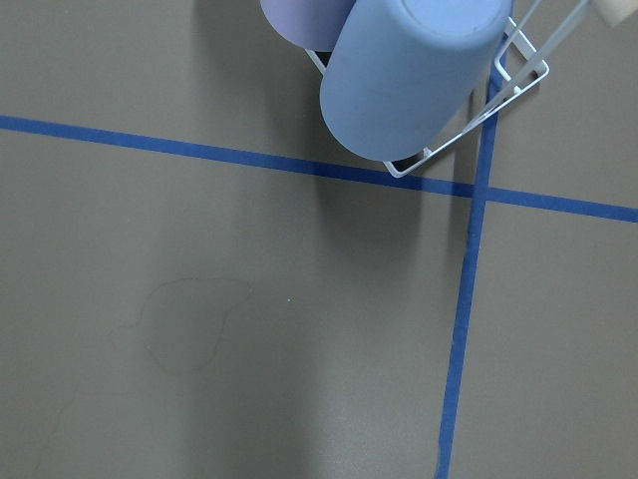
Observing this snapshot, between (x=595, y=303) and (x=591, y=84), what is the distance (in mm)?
161

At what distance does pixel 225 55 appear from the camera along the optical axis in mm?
345

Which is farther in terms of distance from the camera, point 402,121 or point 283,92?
point 283,92

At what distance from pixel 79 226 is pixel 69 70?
0.391 ft

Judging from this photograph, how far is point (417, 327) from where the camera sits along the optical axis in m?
0.334

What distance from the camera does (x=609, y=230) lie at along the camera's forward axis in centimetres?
33.2

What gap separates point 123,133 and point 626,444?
431 mm

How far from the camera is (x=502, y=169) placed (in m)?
0.337

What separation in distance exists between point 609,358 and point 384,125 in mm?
255

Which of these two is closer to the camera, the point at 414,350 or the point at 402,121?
the point at 402,121

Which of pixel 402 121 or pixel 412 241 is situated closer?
pixel 402 121

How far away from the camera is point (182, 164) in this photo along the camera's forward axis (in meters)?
0.342

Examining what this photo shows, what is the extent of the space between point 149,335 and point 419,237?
211mm

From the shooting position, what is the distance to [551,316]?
13.02 inches

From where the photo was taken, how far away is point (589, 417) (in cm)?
32.8

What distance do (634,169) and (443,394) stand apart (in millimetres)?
216

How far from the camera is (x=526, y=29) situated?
0.340 metres

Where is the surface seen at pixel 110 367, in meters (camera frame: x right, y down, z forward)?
(-0.154, 0.096, 0.338)

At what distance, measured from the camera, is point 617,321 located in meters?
0.330

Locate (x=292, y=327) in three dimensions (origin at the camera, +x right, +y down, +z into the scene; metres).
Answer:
(-0.019, 0.066, 0.336)

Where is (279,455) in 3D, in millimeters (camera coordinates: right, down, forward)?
(-29, 158, 334)
